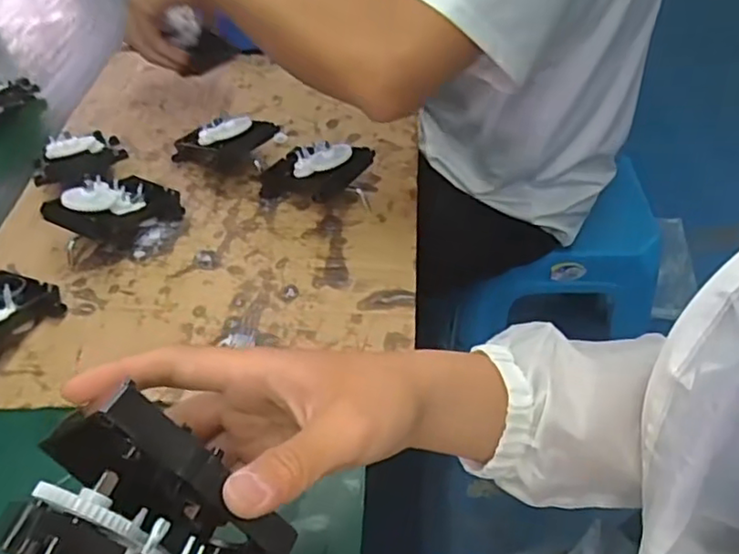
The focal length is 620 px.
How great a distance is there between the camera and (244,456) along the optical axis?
32.7 cm

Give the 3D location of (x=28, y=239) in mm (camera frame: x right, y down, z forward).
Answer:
(-313, -35, 594)

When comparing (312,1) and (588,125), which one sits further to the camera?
(588,125)

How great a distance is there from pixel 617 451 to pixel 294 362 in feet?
0.678

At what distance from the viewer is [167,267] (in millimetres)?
560

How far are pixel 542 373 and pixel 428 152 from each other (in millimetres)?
563

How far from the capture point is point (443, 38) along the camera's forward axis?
46.5 cm

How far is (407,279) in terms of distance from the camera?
53.8cm

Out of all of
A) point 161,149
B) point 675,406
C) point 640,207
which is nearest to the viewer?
point 675,406

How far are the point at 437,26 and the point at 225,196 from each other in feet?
0.899

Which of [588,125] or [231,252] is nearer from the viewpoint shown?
[231,252]

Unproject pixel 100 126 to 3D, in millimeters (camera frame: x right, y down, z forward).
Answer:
(-304, -172, 726)

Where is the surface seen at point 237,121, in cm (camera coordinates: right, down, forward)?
(-12.8, -15.3, 61.9)

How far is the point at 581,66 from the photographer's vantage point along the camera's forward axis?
0.677 meters

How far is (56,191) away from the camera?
1.976ft

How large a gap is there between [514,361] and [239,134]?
1.227 ft

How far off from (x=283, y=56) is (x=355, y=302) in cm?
21.8

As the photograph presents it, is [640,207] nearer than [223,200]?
No

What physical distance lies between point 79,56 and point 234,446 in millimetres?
793

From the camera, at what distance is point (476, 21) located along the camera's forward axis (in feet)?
1.531

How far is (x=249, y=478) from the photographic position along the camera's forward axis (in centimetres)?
25.8

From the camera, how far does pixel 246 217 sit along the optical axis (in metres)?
0.599

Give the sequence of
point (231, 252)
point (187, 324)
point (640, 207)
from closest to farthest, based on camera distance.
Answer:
point (187, 324) < point (231, 252) < point (640, 207)
